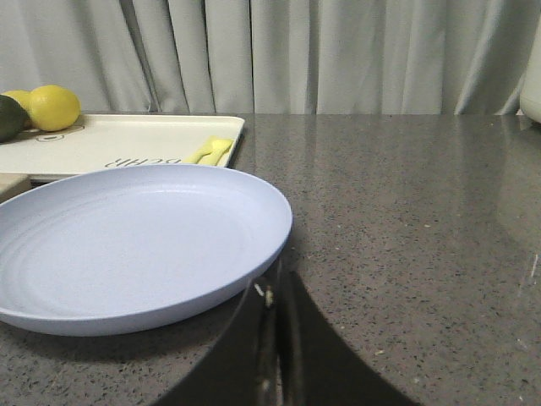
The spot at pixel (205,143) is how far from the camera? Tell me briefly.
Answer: Approximately 55.9 cm.
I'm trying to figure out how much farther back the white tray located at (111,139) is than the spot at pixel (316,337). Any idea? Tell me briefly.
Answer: Just about 50.6 cm.
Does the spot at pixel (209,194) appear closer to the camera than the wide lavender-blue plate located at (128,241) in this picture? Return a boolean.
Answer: False
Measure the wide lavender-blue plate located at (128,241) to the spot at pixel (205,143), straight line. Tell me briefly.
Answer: Roughly 25.4 cm in a straight line.
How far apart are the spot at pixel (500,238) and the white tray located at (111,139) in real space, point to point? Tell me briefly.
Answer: My estimate is 49.0 cm.
